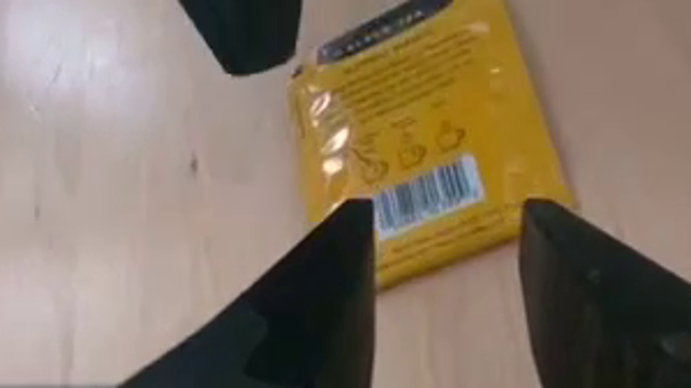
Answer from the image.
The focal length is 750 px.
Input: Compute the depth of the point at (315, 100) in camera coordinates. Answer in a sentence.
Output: Seen from the camera, the point at (315, 100) lies at a depth of 20.8 centimeters.
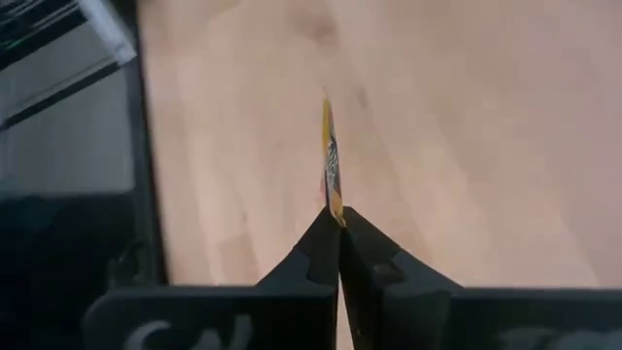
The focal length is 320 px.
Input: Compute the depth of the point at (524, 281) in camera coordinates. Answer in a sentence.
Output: Seen from the camera, the point at (524, 281) lies at a depth of 21.4 centimeters.
